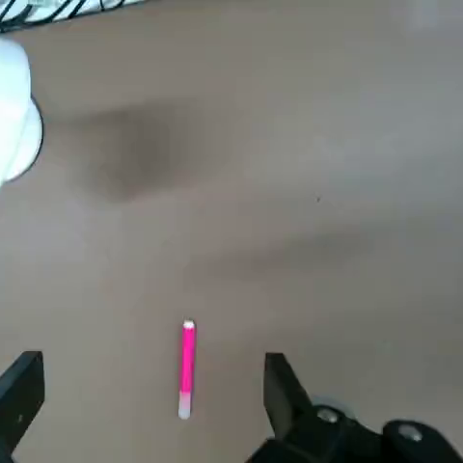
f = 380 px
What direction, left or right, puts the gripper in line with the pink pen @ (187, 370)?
right

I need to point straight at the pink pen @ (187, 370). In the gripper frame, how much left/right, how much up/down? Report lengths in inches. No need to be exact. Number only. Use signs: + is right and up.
(1, -7)

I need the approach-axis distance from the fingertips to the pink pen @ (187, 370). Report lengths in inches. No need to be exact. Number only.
13

